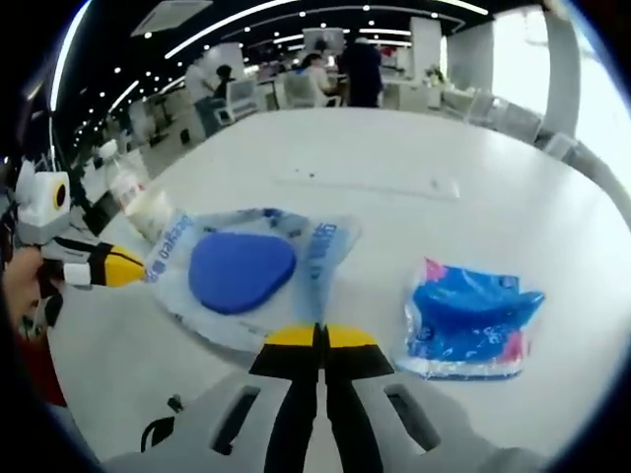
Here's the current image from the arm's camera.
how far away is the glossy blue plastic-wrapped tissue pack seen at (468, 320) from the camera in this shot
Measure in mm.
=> That's 117mm.
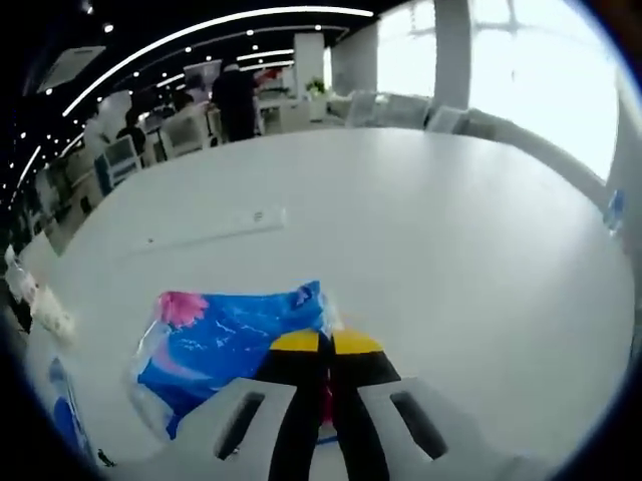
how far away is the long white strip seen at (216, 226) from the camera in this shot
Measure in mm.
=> That's 289mm.
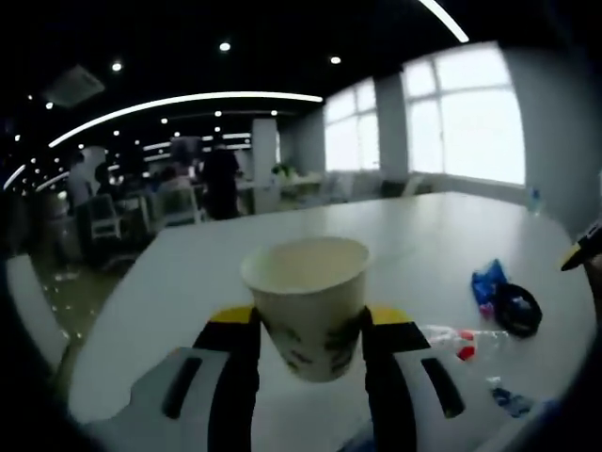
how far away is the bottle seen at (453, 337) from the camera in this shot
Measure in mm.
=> That's 119mm.
